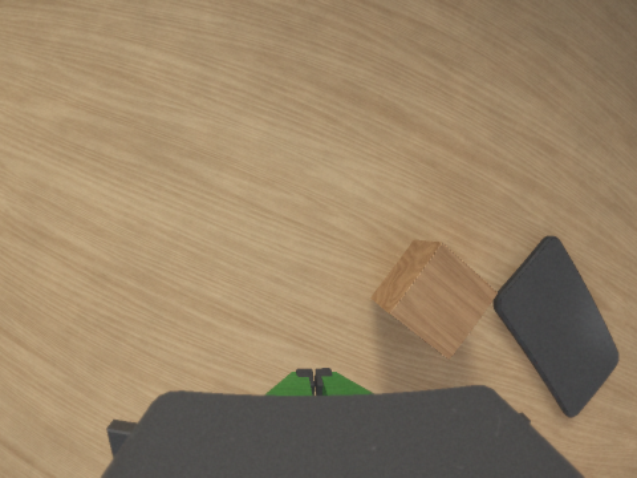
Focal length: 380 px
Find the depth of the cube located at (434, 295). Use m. roughly 0.18 m
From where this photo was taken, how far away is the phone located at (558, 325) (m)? roughly 0.23 m
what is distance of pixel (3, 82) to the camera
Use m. roughly 0.20 m
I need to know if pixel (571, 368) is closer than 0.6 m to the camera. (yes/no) yes
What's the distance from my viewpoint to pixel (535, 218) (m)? roughly 0.23 m
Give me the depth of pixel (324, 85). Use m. roughly 0.22 m
